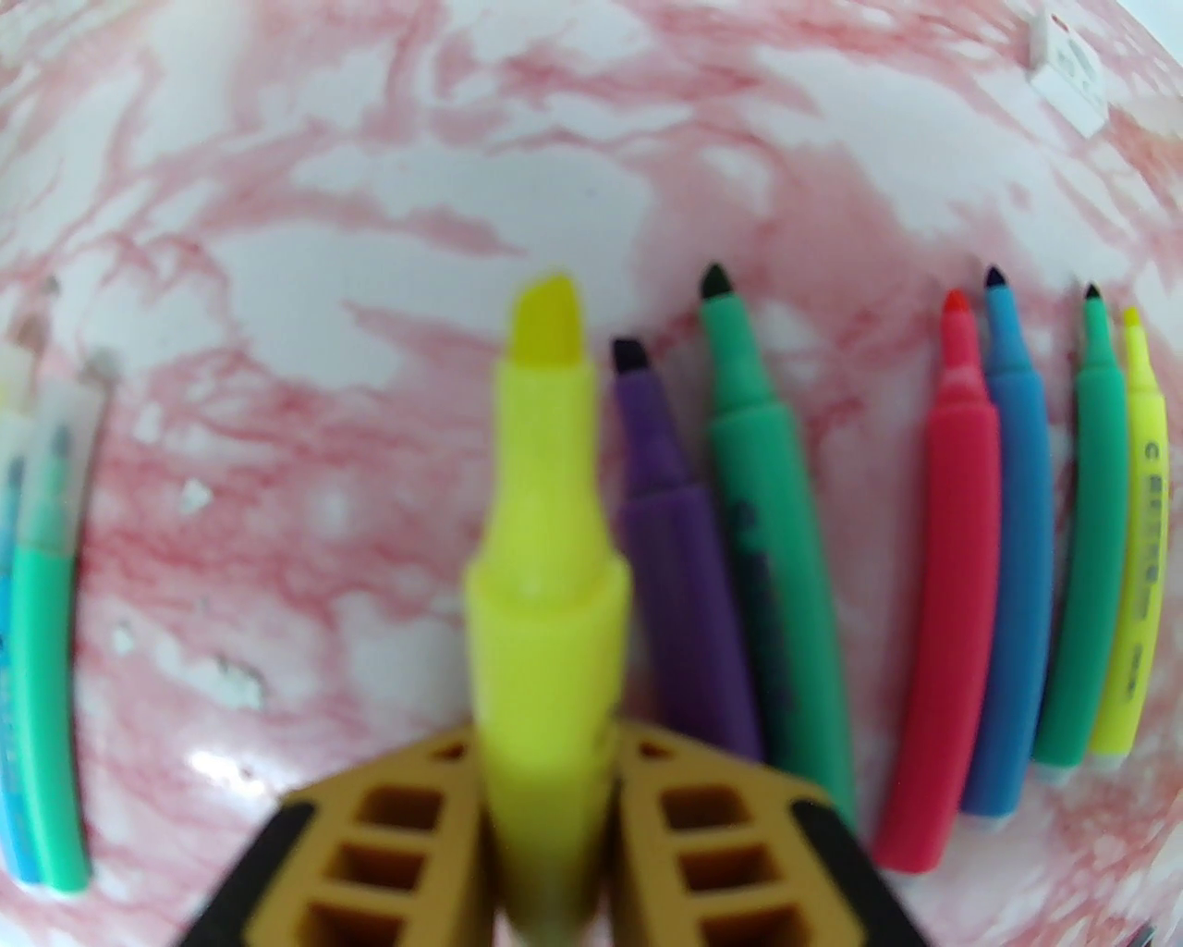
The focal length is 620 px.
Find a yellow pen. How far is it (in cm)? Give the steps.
Pixel: (548, 586)
Endpoints: (466, 604), (626, 616)
Size in the image = sqrt((626 - 466)^2 + (616 - 604)^2) = 160 px
Real size: about 1.6 cm
Depth = focal length * real size / size in the image = 620 * 1.6 / 160 = 6.2 cm
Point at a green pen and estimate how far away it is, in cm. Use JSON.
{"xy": [778, 557], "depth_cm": 8.9}
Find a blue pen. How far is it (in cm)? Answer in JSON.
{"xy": [992, 791], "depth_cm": 8.1}
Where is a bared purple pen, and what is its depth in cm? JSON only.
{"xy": [667, 518], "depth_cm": 8.9}
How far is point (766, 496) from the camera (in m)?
0.090
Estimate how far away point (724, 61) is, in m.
0.117
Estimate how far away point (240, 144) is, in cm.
11.3
